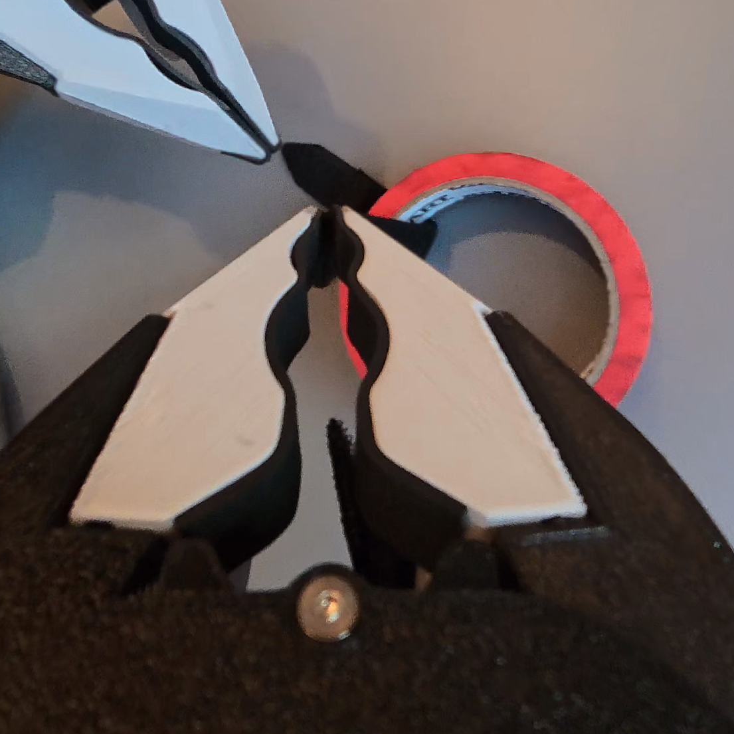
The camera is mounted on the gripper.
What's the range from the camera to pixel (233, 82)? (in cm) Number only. 15
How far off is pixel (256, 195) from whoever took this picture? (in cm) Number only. 23
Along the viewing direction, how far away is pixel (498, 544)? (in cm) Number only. 7
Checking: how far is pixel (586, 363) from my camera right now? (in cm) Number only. 19
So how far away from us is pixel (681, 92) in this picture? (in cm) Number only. 16
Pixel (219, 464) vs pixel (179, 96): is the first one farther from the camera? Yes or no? no
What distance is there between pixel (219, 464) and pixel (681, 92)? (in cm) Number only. 18
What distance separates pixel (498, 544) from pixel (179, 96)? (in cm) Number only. 15
